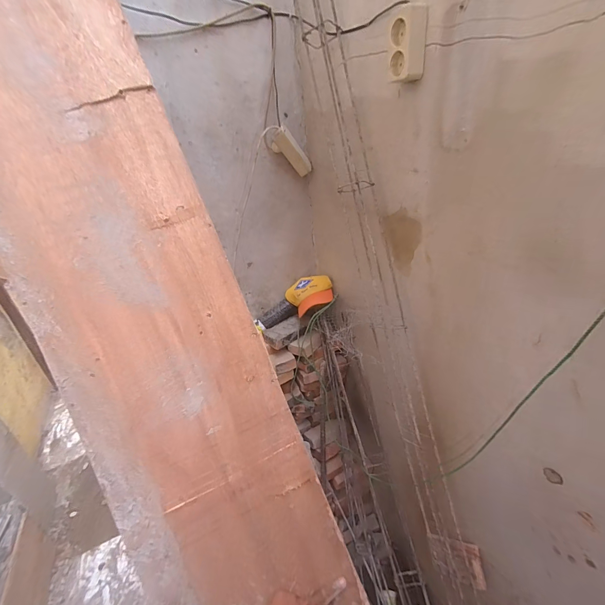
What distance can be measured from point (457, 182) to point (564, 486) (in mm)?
610

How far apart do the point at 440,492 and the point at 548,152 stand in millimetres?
829

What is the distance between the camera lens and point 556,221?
458mm

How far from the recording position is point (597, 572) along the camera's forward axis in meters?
0.574

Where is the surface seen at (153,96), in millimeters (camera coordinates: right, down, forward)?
(-259, -357, 527)

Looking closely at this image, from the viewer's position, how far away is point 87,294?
48.2 centimetres

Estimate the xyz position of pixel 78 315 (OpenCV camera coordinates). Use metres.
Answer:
(-0.351, 0.020, 0.478)

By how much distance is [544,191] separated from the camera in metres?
0.463

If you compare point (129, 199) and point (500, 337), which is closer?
point (129, 199)

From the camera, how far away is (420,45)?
0.556 metres

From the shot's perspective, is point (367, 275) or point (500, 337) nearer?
point (500, 337)

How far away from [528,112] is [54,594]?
2334 millimetres

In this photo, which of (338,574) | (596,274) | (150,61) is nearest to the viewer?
(596,274)

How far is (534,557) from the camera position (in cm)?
69.1

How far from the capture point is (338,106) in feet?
2.484

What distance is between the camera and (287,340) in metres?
1.132

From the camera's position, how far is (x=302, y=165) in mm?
1005

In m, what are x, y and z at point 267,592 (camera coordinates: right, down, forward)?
(-0.061, 0.511, 0.536)

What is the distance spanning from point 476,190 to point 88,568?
2.105 metres

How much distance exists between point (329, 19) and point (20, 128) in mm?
691

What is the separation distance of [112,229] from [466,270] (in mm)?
661

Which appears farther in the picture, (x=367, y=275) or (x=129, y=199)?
(x=367, y=275)

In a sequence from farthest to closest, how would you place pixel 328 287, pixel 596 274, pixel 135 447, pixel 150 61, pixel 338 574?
pixel 328 287 → pixel 150 61 → pixel 338 574 → pixel 135 447 → pixel 596 274
